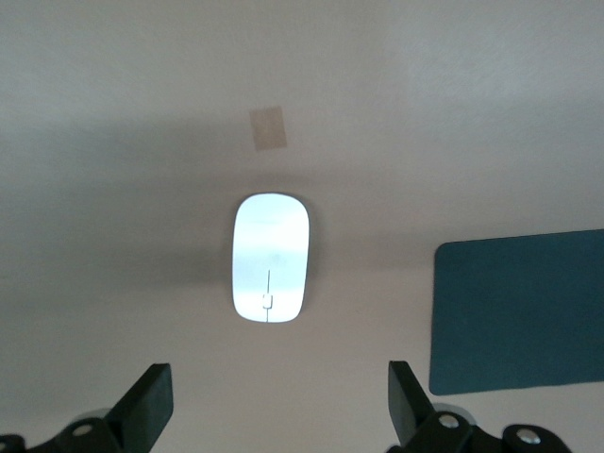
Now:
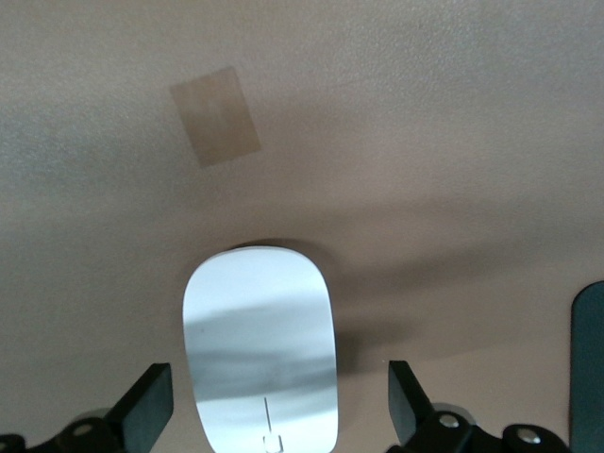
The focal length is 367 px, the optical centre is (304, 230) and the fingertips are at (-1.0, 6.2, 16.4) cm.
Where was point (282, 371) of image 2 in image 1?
[279, 260]
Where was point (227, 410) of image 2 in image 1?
[248, 276]
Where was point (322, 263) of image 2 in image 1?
[308, 208]
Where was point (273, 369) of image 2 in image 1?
[275, 256]
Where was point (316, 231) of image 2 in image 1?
[308, 191]
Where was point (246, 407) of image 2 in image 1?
[258, 278]
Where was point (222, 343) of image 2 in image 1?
[252, 240]
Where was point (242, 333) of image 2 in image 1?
[262, 237]
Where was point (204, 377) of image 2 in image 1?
[239, 257]
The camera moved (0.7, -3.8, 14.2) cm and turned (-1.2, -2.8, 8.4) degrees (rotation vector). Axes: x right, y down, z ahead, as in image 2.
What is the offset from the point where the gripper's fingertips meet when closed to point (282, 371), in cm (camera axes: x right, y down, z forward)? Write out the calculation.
Match in image 1: (279, 260)
Lens distortion: small
Without the rotation = (279, 260) rotated by (1.2, 2.8, -8.4) degrees = (301, 254)
Parallax in y = 254 − 371 = -117 px
Pixels from centre = 254 − 230 = 24 px
Depth = (focal length × move down − pixels from centre × move ahead) ÷ parallax = (367 × (-3.8) − 24 × 14.2) ÷ (-117) = (-1394.6 − 340.8) ÷ (-117) = -1735.4 ÷ (-117) = 14.8 cm
Right of the camera = (x − centre x) × depth ÷ focal length = (282 − 304) × 14.8 ÷ 367 = -0.9 cm
Down from the camera = (y − centre y) × depth ÷ focal length = (371 − 230) × 14.8 ÷ 367 = 5.7 cm
From the fingertips = (right, down, depth) − fingertips = (-0.9, 5.7, 14.8) − (-1.0, 6.2, 16.4) = (0.1, -0.5, -1.6) cm
Would closing now pinch that exact spot? yes
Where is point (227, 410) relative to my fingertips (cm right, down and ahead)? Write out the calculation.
Match in image 1: (248, 276)
Lens distortion: small
Without the rotation = (248, 276) rotated by (1.2, 2.8, -8.4) degrees = (273, 274)
Parallax in y = 274 − 410 = -136 px
Pixels from centre = 274 − 230 = 44 px
Depth = (focal length × move down − pixels from centre × move ahead) ÷ parallax = (367 × (-3.8) − 44 × 14.2) ÷ (-136) = (-1394.6 − 624.8) ÷ (-136) = -2019.4 ÷ (-136) = 14.8 cm
Right of the camera = (x − centre x) × depth ÷ focal length = (227 − 304) × 14.8 ÷ 367 = -3.1 cm
Down from the camera = (y − centre y) × depth ÷ focal length = (410 − 230) × 14.8 ÷ 367 = 7.3 cm
From the fingertips = (right, down, depth) − fingertips = (-3.1, 7.3, 14.8) − (-1.0, 6.2, 16.4) = (-2.1, 1.1, -1.6) cm
Would closing now pinch that exact spot? maybe
